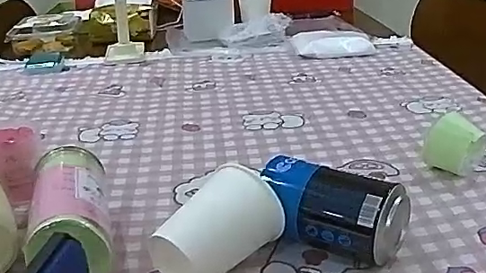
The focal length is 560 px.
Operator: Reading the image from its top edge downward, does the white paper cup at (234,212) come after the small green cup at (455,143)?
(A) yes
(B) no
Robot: A
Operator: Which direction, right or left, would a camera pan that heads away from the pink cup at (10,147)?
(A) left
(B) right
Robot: B
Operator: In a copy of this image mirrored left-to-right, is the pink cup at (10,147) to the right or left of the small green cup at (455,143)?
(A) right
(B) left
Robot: A
